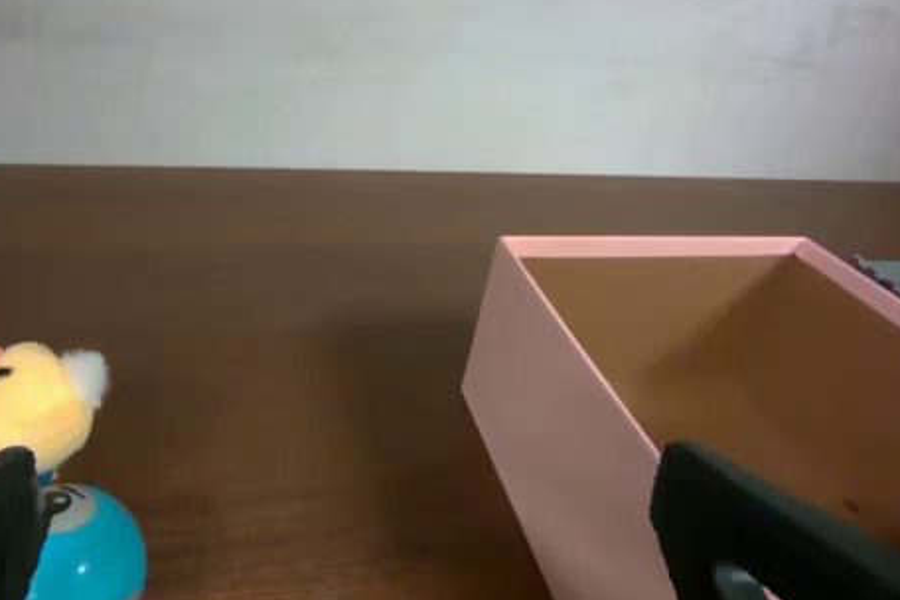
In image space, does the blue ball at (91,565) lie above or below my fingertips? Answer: Below
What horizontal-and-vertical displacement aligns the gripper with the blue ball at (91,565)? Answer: Left 9 cm / down 11 cm
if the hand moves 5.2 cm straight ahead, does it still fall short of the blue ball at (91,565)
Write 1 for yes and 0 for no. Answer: 1
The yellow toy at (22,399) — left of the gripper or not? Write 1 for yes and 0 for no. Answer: 1
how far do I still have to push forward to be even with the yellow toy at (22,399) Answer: 12 cm
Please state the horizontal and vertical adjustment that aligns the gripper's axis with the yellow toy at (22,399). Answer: Left 12 cm / down 8 cm
